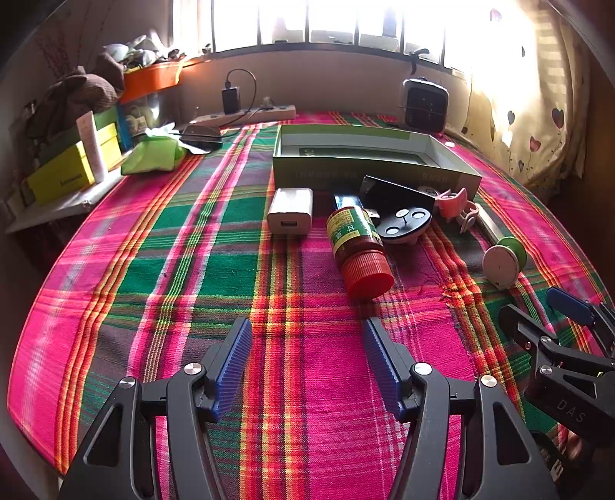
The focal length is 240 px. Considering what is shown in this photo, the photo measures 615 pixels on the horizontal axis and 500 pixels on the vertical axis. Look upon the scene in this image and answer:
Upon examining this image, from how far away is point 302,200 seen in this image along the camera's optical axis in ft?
0.59

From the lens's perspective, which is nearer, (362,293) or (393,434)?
(393,434)

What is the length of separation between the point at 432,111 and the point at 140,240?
1.882ft

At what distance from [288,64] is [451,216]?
0.63 meters

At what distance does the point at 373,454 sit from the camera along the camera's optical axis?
0.08m

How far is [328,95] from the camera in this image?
0.56 meters

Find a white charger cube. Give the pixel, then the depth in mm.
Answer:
(290, 210), 168 mm

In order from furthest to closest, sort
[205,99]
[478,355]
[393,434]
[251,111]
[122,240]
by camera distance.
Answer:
[205,99]
[251,111]
[122,240]
[478,355]
[393,434]

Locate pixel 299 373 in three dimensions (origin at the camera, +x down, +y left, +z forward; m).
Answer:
(0.055, 0.004, 0.108)

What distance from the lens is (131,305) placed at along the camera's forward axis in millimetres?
131

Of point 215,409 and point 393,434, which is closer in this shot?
point 215,409

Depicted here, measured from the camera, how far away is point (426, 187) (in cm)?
20.9

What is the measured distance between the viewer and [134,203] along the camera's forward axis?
8.98 inches

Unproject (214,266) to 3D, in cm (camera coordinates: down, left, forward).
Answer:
(0.3, 6.5, 15.8)

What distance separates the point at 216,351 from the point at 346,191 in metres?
0.17

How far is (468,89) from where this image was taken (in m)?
0.45

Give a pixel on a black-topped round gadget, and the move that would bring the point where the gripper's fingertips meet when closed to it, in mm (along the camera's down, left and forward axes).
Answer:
[404,223], offset (-64, -73, 36)

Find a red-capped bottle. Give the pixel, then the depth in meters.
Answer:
(357, 250), 0.131 meters

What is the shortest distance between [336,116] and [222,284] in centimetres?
54.5

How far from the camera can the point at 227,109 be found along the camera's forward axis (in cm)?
45.9
